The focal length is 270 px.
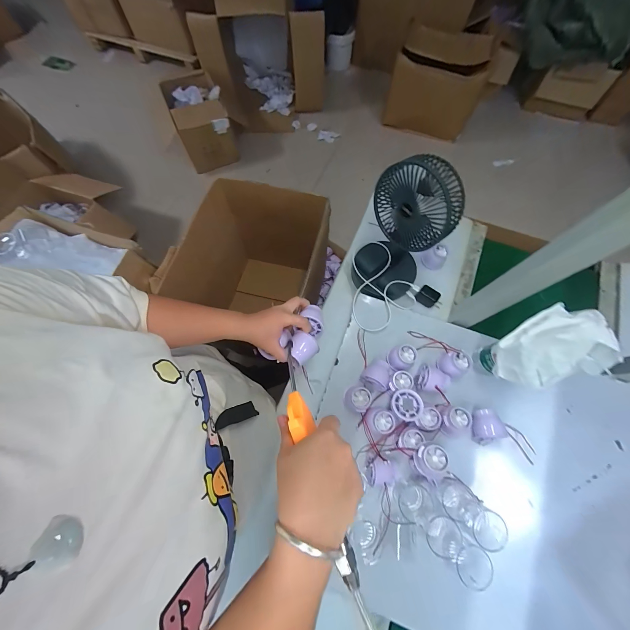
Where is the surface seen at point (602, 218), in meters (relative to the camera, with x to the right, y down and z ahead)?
(0.342, -0.114, 0.317)

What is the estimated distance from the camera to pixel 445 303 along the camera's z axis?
655mm

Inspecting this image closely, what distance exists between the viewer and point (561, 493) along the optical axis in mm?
505

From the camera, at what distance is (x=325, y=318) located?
665 millimetres

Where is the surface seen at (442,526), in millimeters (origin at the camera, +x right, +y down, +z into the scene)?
(231, 384, 484)

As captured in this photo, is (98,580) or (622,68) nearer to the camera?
(98,580)

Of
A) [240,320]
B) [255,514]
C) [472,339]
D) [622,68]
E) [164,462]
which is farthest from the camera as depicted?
[622,68]

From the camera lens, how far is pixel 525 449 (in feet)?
1.73

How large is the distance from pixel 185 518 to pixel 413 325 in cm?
54.6

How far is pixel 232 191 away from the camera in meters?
0.84

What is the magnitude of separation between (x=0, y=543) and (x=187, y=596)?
132 millimetres

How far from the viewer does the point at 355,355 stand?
2.013 feet

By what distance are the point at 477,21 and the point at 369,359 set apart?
8.312ft

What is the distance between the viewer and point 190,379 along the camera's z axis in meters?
0.30

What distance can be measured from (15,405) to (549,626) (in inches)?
31.22

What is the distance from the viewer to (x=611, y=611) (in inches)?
17.04

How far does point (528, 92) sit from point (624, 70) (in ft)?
1.54

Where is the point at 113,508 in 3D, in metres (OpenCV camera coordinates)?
(-0.144, 0.138, 0.190)

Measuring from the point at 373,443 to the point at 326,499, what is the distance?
31.9 centimetres

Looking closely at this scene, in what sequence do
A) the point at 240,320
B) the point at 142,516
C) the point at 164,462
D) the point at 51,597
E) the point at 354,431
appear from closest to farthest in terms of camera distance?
1. the point at 51,597
2. the point at 142,516
3. the point at 164,462
4. the point at 240,320
5. the point at 354,431

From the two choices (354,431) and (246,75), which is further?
(246,75)

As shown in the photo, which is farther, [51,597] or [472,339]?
[472,339]

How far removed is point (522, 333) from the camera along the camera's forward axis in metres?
0.40
